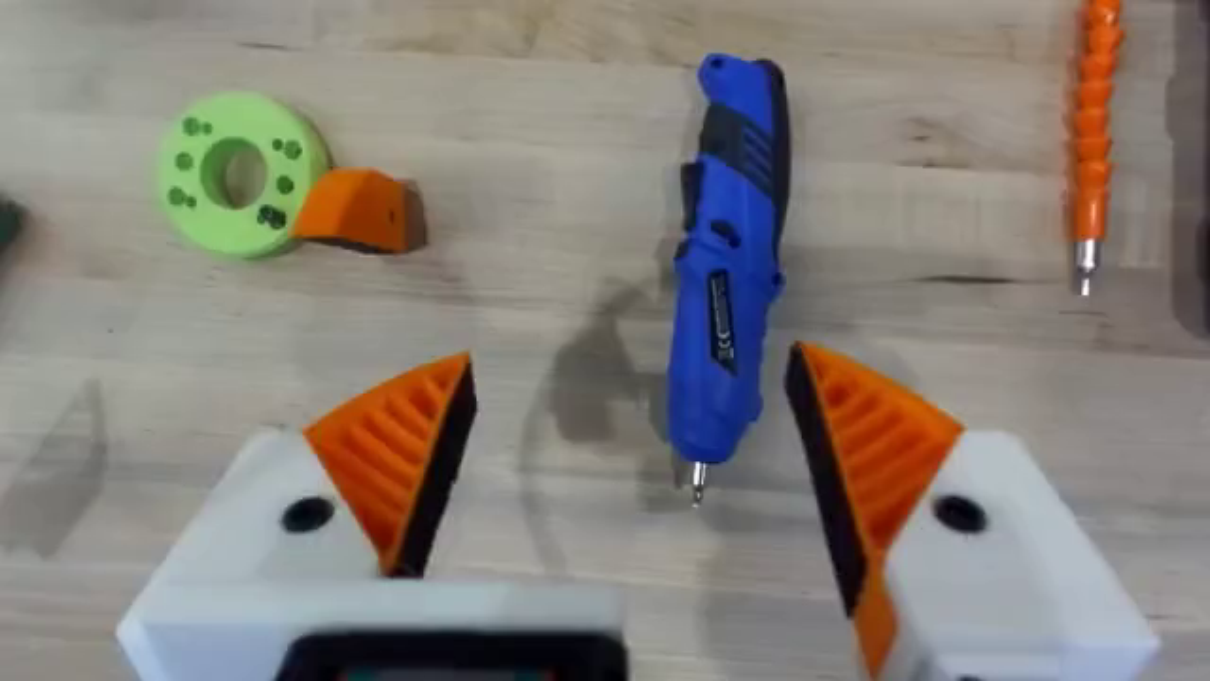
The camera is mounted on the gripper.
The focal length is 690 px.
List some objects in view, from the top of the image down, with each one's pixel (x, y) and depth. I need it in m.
orange plastic piece: [1103, 38]; 0.354 m
orange plastic piece: [1091, 67]; 0.356 m
orange plastic piece: [1095, 93]; 0.355 m
orange plastic piece: [1089, 122]; 0.356 m
orange plastic piece: [1088, 148]; 0.357 m
green plastic ring: [195, 152]; 0.373 m
orange plastic piece: [1091, 173]; 0.357 m
blue electric screwdriver: [736, 190]; 0.340 m
orange flexible screwdriver extension: [1089, 199]; 0.357 m
orange plastic piece: [352, 209]; 0.317 m
orange plastic piece: [1091, 218]; 0.357 m

